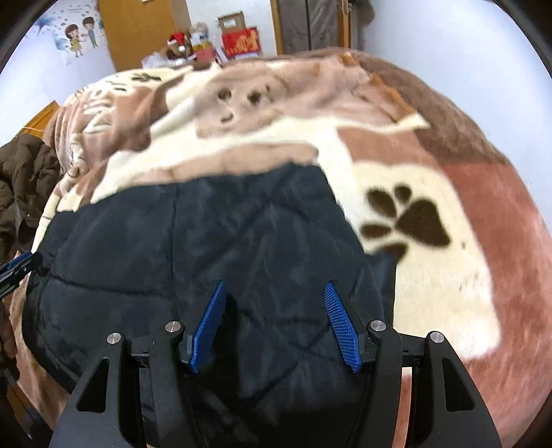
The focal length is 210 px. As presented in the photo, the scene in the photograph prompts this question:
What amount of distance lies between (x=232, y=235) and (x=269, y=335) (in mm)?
72

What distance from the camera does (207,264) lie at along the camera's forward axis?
139mm

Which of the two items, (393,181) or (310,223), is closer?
(310,223)

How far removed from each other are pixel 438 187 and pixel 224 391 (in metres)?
0.322

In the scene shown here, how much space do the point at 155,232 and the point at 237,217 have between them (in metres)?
0.074

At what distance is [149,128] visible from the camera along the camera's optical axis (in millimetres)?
415

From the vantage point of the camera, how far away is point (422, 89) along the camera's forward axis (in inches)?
14.27

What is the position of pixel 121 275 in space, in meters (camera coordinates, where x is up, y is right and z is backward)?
(-0.037, -0.127, -0.140)

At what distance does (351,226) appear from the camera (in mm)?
165

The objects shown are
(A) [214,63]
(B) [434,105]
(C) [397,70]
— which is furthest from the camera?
(A) [214,63]

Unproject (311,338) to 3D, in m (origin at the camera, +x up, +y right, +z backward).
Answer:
(-0.064, 0.022, -0.114)

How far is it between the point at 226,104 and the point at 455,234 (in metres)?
0.505

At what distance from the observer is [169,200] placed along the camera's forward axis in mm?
175

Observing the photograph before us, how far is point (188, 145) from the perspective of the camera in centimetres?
39.4

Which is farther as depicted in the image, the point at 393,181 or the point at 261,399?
the point at 393,181

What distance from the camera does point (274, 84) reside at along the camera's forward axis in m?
0.398

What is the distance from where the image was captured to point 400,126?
12.47 inches
